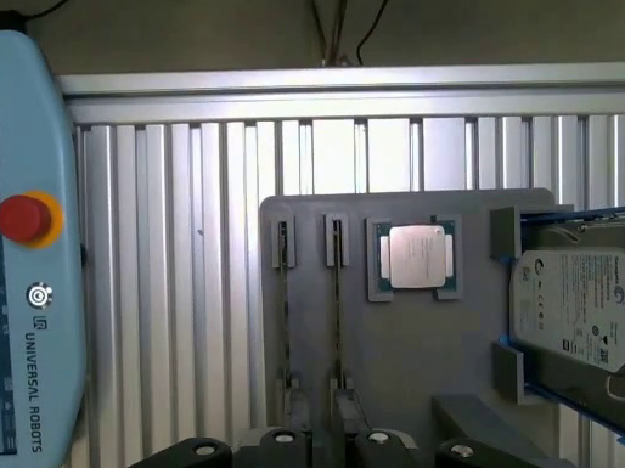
Q: Along the viewing direction, how far away is the grey parts holder @ 407,364? [millimeters]
A: Around 337 mm
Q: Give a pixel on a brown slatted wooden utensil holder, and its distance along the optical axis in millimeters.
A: This image doesn't seem to have a brown slatted wooden utensil holder in it.
